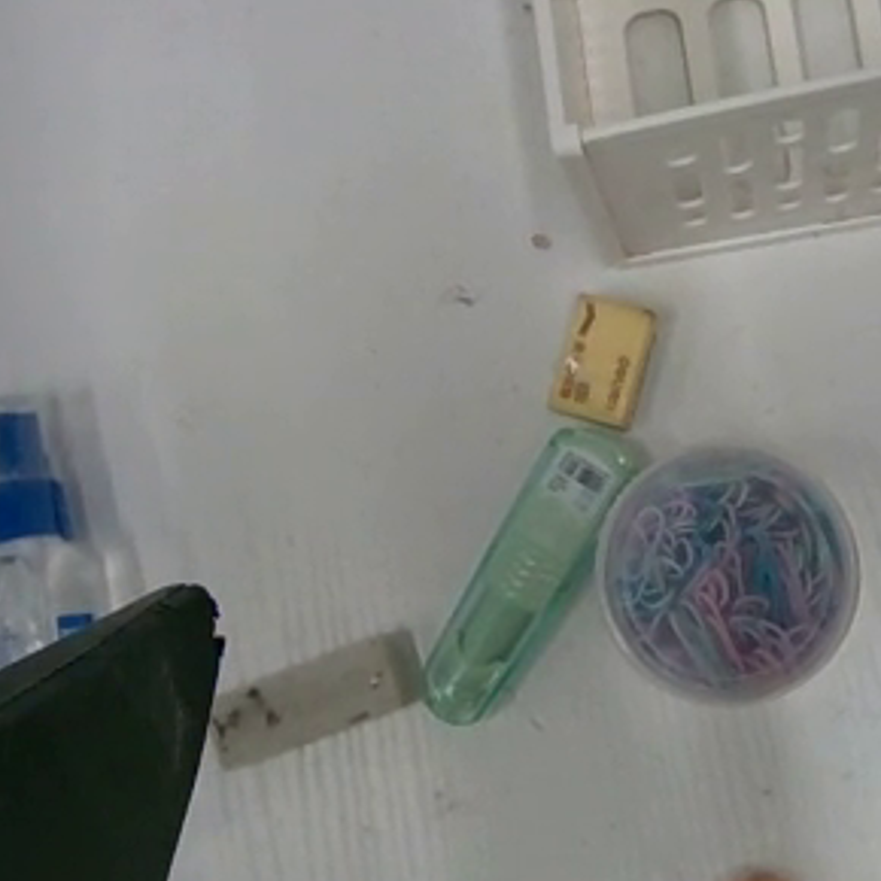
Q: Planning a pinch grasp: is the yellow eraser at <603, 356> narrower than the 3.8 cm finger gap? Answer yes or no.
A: yes
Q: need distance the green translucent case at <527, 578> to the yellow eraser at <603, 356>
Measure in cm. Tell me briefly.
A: Roughly 6.2 cm.
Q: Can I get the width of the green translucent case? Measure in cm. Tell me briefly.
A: Maybe 2.6 cm.
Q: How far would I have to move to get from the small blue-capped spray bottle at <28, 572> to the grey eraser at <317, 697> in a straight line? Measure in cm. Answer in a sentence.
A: It's about 8.7 cm.
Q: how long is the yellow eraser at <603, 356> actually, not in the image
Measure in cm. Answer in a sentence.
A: That's around 3.5 cm.
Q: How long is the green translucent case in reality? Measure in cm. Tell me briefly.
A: Roughly 8.6 cm.
